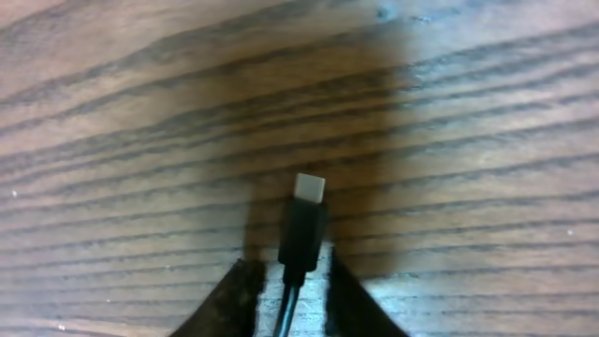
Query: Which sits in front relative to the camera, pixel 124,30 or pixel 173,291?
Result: pixel 124,30
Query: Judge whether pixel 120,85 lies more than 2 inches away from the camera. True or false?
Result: true
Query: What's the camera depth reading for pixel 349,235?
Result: 3.6 inches
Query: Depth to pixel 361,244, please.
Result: 3.7 inches
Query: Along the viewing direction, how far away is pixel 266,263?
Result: 3.9 inches
